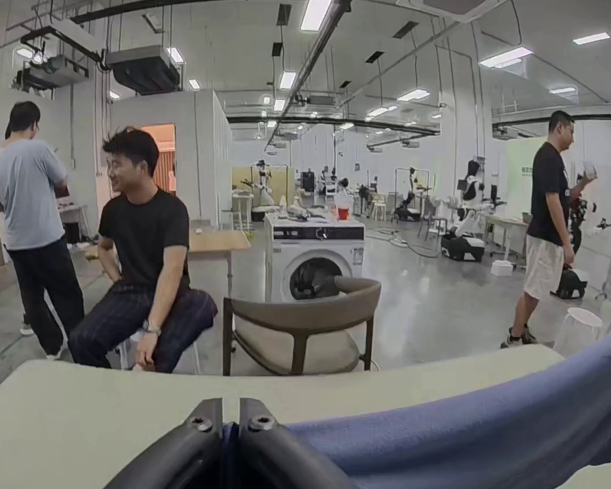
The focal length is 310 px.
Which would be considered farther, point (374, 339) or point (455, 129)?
point (455, 129)

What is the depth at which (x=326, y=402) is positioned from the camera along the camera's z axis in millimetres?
753

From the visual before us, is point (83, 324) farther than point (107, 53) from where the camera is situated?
No

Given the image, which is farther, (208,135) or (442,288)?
(208,135)

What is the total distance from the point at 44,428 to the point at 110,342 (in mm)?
584

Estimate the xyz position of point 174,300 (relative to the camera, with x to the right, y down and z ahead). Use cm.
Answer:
(-52.5, 22.6, 116.4)

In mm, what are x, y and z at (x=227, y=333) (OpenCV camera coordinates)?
(-338, 394, 1306)

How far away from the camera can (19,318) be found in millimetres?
1880

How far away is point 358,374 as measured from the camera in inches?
35.13

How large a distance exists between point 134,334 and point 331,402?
0.902 m

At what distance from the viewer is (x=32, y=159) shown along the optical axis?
1.181m

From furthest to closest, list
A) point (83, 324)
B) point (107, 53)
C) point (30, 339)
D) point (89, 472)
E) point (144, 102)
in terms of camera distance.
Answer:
point (144, 102) → point (107, 53) → point (30, 339) → point (83, 324) → point (89, 472)

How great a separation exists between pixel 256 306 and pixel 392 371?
51.8 cm

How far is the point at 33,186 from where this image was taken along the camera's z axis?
1211 millimetres

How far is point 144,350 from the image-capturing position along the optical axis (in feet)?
3.174

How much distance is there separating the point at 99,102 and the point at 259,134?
3.881 meters

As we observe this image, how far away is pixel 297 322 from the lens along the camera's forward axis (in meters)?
1.020

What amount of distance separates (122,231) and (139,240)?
0.299 feet

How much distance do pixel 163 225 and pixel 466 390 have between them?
4.083 ft

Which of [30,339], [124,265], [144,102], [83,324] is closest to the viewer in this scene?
[83,324]

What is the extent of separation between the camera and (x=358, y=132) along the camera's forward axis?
303.59 inches

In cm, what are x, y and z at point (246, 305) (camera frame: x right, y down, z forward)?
(-21.7, 22.7, 112.2)

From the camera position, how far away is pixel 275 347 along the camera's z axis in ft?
4.098
